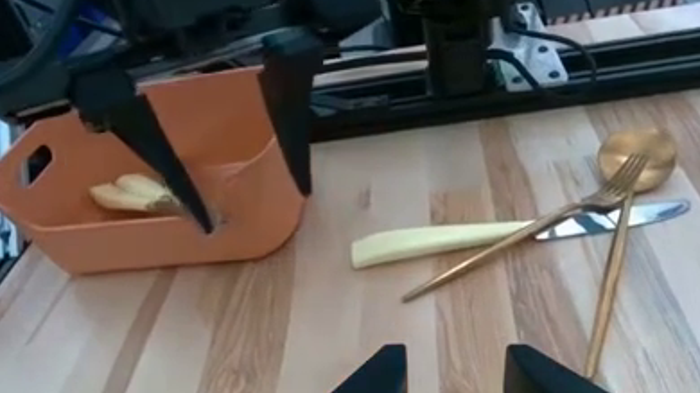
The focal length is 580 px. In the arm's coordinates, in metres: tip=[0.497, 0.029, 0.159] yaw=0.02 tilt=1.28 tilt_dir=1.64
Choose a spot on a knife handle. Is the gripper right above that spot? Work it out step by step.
Knife handle: at (381, 248)
Where the gripper would land: below the image
Offset right in the image ≈ -0.048 m
Offset up in the image ≈ 0.229 m
Image right, in the arm's axes = (cos(yaw), sin(yaw)) = (cos(0.02), sin(0.02)) = (1.000, 0.020)
Image up, in the arm's axes = (-sin(yaw), cos(yaw)) = (-0.020, 1.000)
Move = offset right · image right + offset up · image up = -0.048 · (1.000, 0.020) + 0.229 · (-0.020, 1.000) = (-0.053, 0.228) m
Target = tip + move = (0.497, 0.029) + (-0.053, 0.228) = (0.444, 0.257) m
Distance to move = √((-0.053)² + 0.228²) = 0.234 m
Lined up (within 0.02 m)? 0.234 ≥ 0.02, so no
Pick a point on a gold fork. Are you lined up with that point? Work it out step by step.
Gold fork: at (607, 196)
Where the gripper would land: below the image
Offset right in the image ≈ 0.103 m
Offset up in the image ≈ 0.259 m
Image right, in the arm's axes = (cos(yaw), sin(yaw)) = (cos(0.02), sin(0.02)) = (1.000, 0.020)
Image up, in the arm's axes = (-sin(yaw), cos(yaw)) = (-0.020, 1.000)
Move = offset right · image right + offset up · image up = 0.103 · (1.000, 0.020) + 0.259 · (-0.020, 1.000) = (0.098, 0.261) m
Target = tip + move = (0.497, 0.029) + (0.098, 0.261) = (0.595, 0.290) m
Distance to move = √(0.098² + 0.261²) = 0.279 m
Lined up (within 0.02 m)? 0.279 ≥ 0.02, so no
